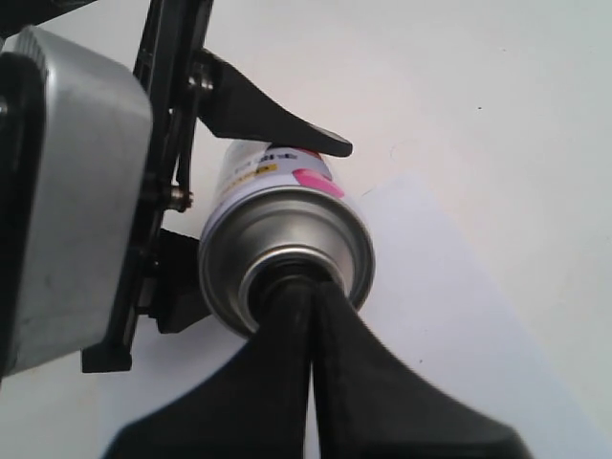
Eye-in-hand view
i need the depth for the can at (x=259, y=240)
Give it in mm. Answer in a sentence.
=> The z-distance from the camera to the can at (x=259, y=240) is 144 millimetres.
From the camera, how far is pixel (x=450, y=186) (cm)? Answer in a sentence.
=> The depth of pixel (x=450, y=186) is 30 centimetres.
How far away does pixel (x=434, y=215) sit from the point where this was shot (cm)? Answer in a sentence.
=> Measured from the camera, pixel (x=434, y=215) is 29 centimetres away.
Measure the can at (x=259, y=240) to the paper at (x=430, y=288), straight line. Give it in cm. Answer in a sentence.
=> The real-world distance between the can at (x=259, y=240) and the paper at (x=430, y=288) is approximately 15 centimetres.
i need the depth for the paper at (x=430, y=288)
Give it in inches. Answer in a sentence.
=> Seen from the camera, the paper at (x=430, y=288) lies at a depth of 10 inches.
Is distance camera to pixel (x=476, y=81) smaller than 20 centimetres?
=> No.
